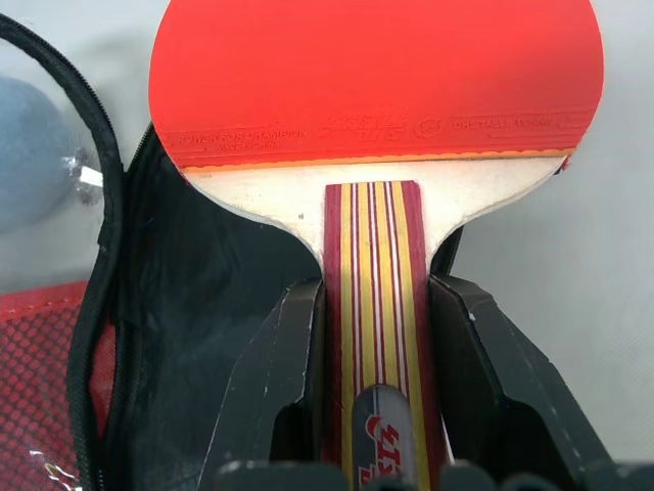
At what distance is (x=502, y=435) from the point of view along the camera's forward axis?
2.42 inches

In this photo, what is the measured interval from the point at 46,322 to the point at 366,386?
0.15 metres

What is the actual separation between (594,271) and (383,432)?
4.63 inches

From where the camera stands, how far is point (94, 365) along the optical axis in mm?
166

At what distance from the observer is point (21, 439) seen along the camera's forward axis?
0.504ft

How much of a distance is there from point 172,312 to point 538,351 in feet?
0.50

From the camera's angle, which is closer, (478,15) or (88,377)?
(478,15)

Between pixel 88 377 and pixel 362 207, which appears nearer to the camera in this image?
pixel 362 207

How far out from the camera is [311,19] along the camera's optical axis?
0.375ft

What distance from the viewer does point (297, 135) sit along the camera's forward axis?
0.366ft

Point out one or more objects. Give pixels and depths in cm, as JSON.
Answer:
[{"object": "blade", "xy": [372, 72], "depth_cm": 11.1}, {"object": "handle", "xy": [372, 308], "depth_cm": 8.7}]

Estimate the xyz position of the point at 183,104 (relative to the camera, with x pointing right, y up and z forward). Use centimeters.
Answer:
(-3.9, 4.0, 11.4)

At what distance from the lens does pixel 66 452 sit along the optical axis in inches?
6.19

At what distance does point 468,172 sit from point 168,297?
137 mm

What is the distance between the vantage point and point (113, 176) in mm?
187

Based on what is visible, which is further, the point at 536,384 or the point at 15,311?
the point at 15,311

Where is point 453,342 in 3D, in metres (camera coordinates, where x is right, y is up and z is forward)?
(0.024, -0.018, 0.074)

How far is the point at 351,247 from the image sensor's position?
0.09m
